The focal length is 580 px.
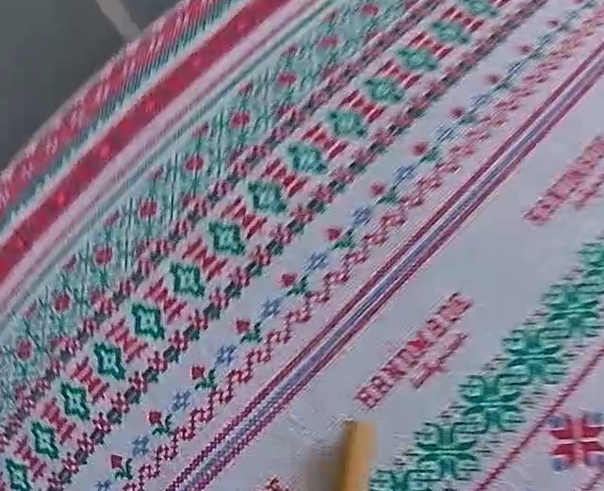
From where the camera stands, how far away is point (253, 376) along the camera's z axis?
172mm

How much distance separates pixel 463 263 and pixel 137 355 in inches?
4.26

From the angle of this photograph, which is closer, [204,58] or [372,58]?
[372,58]

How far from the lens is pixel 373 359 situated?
16.5cm

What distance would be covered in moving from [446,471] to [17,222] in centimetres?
19.1

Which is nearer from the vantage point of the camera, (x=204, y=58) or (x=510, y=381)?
(x=510, y=381)

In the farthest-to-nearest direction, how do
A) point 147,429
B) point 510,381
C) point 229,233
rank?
1. point 229,233
2. point 147,429
3. point 510,381

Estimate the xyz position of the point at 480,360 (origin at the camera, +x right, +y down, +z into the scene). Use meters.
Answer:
(0.051, 0.032, 0.157)

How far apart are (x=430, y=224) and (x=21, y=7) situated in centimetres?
22.1

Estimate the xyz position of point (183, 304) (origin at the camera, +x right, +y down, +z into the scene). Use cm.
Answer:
(-3.9, 1.9, 18.7)

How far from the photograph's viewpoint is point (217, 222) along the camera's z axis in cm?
19.7

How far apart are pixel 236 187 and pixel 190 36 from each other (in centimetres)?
8.6

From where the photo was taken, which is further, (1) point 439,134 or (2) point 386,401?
(1) point 439,134

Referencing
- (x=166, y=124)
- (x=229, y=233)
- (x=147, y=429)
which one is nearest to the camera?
(x=147, y=429)

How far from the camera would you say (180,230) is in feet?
0.654

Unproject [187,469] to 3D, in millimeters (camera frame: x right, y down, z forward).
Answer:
(-36, 67, 164)

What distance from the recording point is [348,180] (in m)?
0.191

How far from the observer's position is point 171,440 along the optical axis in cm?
16.9

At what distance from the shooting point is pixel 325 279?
179 millimetres

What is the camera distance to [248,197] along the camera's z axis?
198mm

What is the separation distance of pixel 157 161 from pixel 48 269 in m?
0.058

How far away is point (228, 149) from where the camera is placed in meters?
0.209
